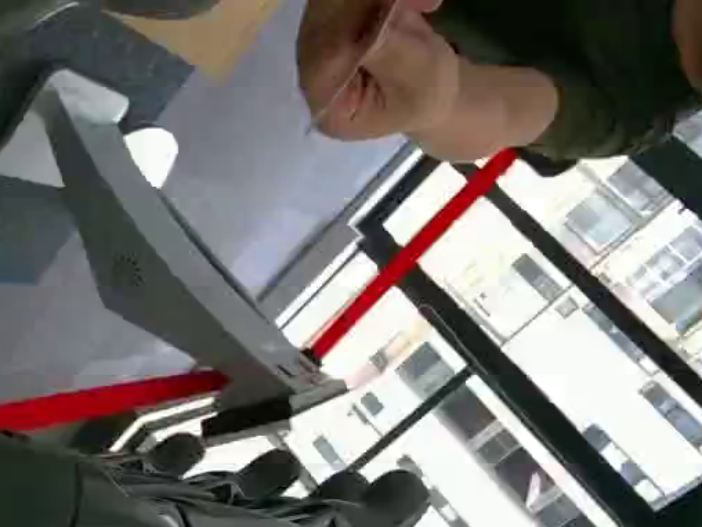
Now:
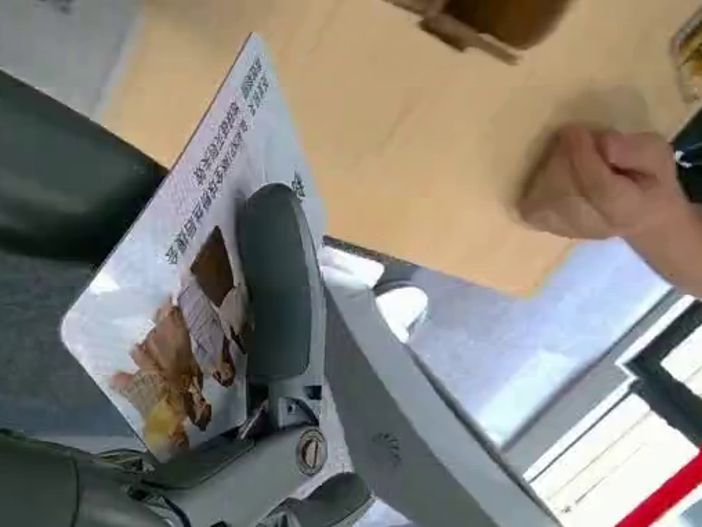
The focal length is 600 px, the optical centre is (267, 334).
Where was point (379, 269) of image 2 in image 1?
[123, 102]
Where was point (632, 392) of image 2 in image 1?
[360, 250]
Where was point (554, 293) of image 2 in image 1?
[295, 151]
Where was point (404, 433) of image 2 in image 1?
[145, 256]
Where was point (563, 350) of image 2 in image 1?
[302, 208]
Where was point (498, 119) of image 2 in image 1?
out of view
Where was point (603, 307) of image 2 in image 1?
[337, 169]
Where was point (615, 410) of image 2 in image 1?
[347, 265]
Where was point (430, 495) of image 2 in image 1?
[169, 310]
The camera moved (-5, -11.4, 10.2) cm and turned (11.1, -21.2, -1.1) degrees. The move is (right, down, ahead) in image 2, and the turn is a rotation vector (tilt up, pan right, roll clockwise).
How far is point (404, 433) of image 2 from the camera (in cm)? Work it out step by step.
Match in image 1: (145, 256)
Lens distortion: small
With the camera's turn undone = (145, 256) rotated by (-11.1, 21.2, 1.1) degrees = (371, 374)
Disparity in y = 374 − 433 = -59 px
Pixels from centre = 374 − 334 = 40 px
Depth = (focal length × move down − pixels from centre × move ahead) / disparity = (600 × (-11.4) − 40 × 10.2) / (-59) = (-6840 − 408) / (-59) = -7248 / (-59) = 122.8 cm
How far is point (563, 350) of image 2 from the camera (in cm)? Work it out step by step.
Match in image 1: (302, 208)
Lens distortion: small
With the camera's turn undone = (302, 208) rotated by (-11.1, 21.2, 1.1) degrees = (540, 324)
Disparity in y = 324 − 350 = -26 px
Pixels from centre = 324 − 334 = -10 px
Depth = (focal length × move down − pixels from centre × move ahead) / disparity = (600 × (-11.4) − (-10) × 10.2) / (-26) = (-6840 − (-102)) / (-26) = -6738 / (-26) = 259.2 cm
